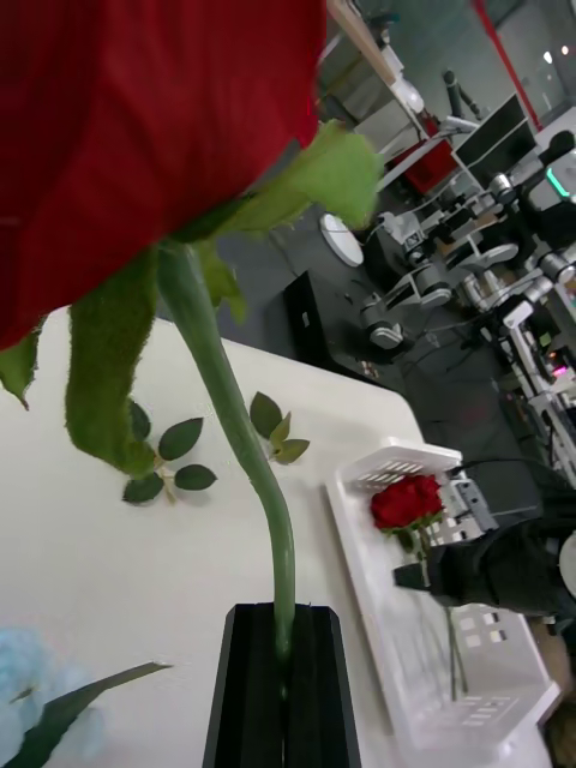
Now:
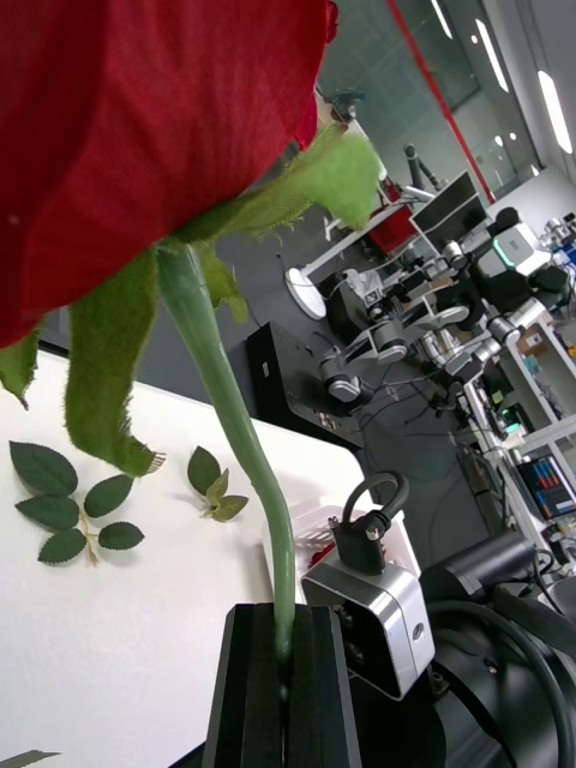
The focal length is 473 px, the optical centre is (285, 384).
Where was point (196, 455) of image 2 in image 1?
[256, 400]
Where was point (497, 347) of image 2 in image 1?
[549, 286]
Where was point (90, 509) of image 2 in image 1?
[164, 453]
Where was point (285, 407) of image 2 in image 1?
[327, 356]
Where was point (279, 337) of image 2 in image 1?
[317, 286]
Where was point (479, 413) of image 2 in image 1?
[525, 357]
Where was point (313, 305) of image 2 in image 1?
[350, 252]
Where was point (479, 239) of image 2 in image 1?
[530, 169]
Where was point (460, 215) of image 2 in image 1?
[506, 145]
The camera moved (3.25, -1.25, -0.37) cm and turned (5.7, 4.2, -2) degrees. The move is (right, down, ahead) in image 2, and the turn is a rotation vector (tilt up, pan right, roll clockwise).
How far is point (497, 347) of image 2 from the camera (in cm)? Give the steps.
Match in image 1: (549, 286)
Lens distortion: small
Corrected for the turn = (549, 286) rotated by (-5.7, -4.2, 2) degrees = (504, 345)
Parallax in x = 504 - 497 = 7 px, too small to triangulate
Depth by eye ~ 201.8 cm
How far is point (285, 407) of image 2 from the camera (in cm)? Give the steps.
Match in image 1: (327, 356)
Lens distortion: small
Corrected for the turn = (327, 356) rotated by (-5.7, -4.2, 2) degrees = (292, 404)
Parallax in x = 292 - 285 = 7 px, too small to triangulate
Depth by eye ~ 224.6 cm
